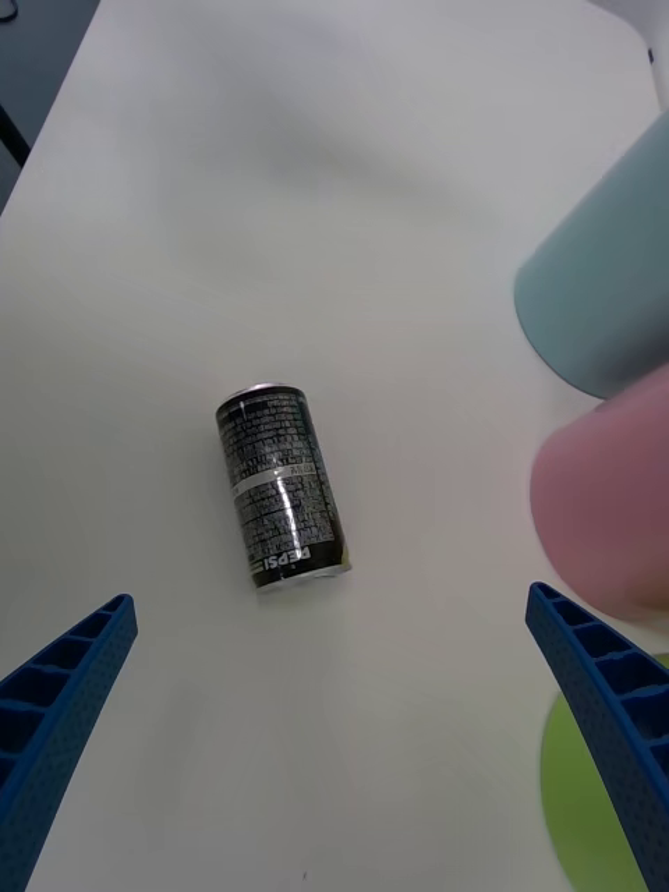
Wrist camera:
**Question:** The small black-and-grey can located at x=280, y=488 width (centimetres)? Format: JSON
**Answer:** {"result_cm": 5.0}

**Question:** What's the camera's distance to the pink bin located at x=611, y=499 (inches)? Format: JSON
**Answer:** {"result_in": 12.5}

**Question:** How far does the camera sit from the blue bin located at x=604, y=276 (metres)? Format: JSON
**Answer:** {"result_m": 0.369}

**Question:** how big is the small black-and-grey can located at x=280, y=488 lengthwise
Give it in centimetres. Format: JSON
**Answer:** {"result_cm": 10.1}

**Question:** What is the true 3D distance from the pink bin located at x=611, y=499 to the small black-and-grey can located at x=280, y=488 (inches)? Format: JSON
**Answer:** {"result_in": 7.6}

